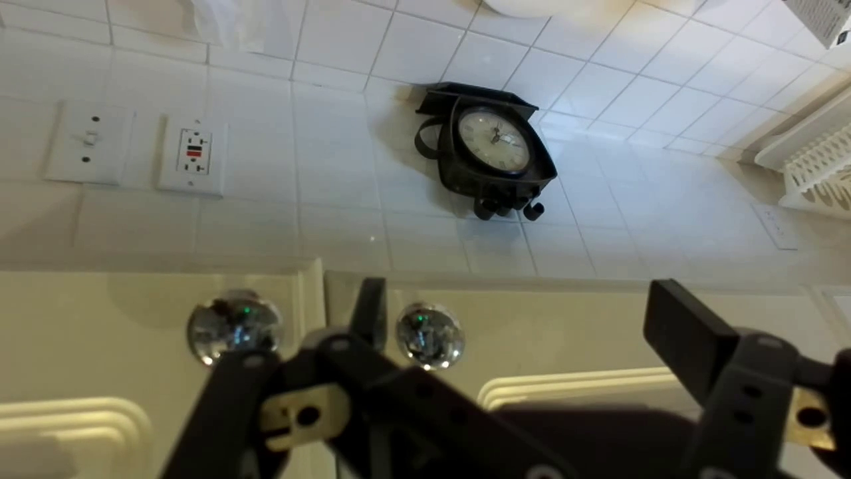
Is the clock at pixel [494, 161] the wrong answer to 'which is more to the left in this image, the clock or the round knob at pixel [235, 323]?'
yes

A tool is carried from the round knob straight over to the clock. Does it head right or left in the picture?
right

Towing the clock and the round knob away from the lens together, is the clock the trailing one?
no

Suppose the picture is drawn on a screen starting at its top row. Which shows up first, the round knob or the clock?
the clock

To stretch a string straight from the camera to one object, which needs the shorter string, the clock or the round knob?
the round knob

